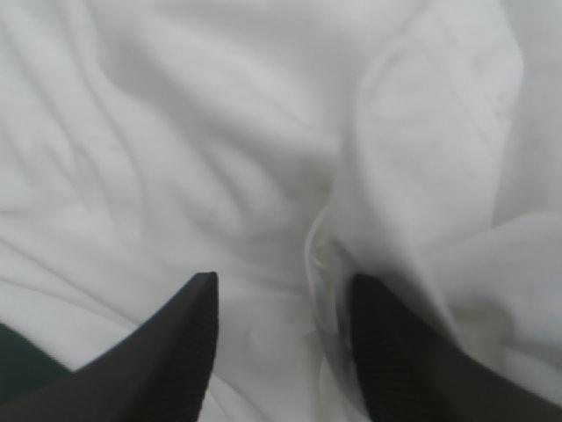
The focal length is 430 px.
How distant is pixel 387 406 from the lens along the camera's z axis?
9.0cm

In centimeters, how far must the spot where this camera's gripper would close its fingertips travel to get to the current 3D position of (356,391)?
4.3

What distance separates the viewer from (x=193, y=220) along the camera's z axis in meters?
0.15

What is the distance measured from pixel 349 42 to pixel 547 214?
0.07 metres

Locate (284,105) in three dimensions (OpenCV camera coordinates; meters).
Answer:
(0.001, -0.025, 0.127)

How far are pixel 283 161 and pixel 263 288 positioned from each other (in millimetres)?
50

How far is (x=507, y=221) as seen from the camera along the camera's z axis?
4.66 inches

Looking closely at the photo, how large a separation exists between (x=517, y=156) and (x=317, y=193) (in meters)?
0.06

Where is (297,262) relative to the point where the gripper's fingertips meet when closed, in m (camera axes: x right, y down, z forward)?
(0.004, -0.008, 0.024)

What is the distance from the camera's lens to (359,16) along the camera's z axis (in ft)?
0.37

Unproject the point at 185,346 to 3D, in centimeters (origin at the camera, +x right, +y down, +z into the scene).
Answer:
(-1.9, 3.2, 8.8)

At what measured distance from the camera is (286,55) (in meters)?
0.12

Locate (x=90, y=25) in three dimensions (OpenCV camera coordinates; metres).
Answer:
(-0.061, -0.053, 0.141)

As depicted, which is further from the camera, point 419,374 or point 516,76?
point 516,76

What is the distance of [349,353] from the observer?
139mm

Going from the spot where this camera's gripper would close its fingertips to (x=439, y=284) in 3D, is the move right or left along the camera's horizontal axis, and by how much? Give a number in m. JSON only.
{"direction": "right", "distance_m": 0.043}

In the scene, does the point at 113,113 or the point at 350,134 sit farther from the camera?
the point at 113,113

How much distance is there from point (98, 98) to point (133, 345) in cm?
9.8

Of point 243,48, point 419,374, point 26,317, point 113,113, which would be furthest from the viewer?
point 26,317

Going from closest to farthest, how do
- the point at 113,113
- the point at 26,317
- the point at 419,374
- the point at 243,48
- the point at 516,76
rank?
the point at 419,374 → the point at 516,76 → the point at 243,48 → the point at 113,113 → the point at 26,317

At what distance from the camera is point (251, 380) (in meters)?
0.17

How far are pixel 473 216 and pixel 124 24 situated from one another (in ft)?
0.39

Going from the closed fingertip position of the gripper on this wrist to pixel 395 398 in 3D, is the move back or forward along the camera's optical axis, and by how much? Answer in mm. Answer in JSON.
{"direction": "back", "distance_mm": 39}

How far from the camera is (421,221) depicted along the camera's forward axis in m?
0.12

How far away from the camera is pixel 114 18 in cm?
13.7

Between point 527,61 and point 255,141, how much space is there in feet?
0.24

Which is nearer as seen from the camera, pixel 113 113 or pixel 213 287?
pixel 213 287
